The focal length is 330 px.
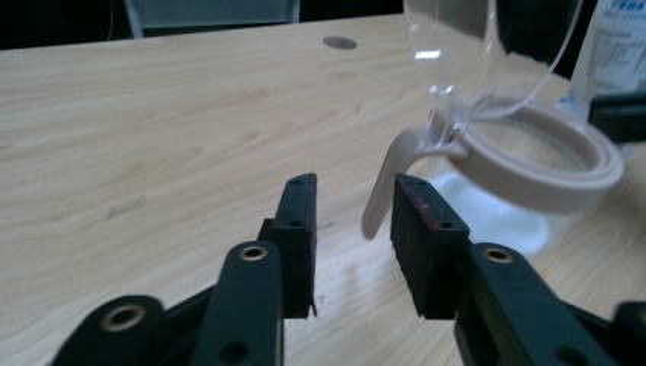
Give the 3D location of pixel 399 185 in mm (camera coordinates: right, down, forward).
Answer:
(23, 1, 98)

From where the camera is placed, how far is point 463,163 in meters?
0.149

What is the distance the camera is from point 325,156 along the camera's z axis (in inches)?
10.81

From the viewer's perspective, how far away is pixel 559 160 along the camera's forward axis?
0.569ft

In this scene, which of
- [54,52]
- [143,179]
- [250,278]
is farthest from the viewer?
[54,52]

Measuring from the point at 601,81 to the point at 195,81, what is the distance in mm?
365

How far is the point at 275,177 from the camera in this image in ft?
0.815

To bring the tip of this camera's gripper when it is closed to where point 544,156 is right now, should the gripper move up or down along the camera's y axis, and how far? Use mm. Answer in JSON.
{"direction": "up", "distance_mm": 21}

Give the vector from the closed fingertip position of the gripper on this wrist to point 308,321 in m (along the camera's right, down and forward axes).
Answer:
(-0.018, 0.066, 0.059)

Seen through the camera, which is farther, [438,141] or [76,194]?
[76,194]

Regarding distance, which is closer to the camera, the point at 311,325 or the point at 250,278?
the point at 250,278

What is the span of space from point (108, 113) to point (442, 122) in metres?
0.275

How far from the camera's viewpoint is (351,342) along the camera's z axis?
0.166m

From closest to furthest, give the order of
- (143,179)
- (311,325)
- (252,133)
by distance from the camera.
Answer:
(311,325)
(143,179)
(252,133)

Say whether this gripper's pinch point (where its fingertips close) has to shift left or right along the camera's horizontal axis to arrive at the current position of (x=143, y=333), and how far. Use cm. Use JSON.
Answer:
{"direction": "left", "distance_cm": 3.9}

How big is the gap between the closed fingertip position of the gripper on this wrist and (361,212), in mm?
123

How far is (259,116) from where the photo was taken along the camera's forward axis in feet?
1.002

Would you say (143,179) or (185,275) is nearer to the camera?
(185,275)

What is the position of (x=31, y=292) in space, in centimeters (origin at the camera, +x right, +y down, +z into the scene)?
(-14.7, 5.5, 16.5)

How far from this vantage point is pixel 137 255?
187mm

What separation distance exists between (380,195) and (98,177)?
0.193 m

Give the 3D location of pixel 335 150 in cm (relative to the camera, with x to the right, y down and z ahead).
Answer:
(1.2, -2.8, 28.2)

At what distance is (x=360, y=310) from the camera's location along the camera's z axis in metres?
0.180

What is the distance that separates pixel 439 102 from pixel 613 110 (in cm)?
17.3

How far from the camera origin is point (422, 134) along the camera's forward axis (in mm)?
148

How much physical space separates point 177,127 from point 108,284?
14.6cm

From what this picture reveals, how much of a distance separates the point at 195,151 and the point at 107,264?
0.106 m
